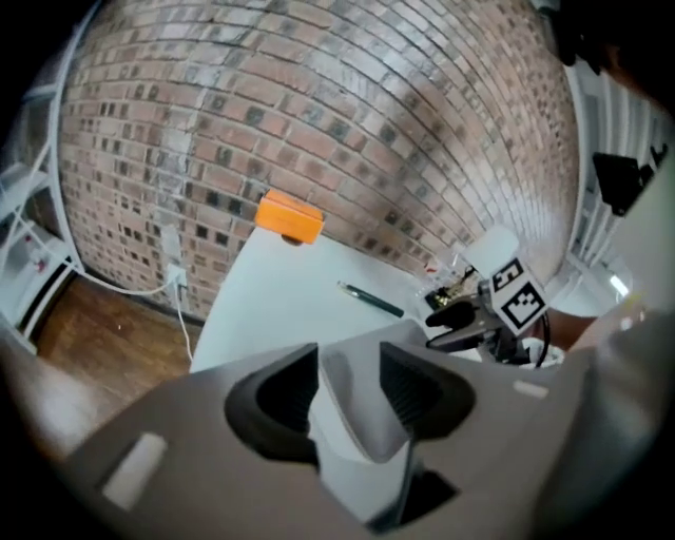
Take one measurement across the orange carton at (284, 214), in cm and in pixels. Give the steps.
Physical size ≈ 15.6 cm
Edges: (260, 205), (322, 228)
Size in pixels = √((322 − 260)² + (228 − 205)²) = 66 px
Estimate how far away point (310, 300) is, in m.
0.28
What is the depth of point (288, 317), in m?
0.22
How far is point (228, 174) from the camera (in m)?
0.33
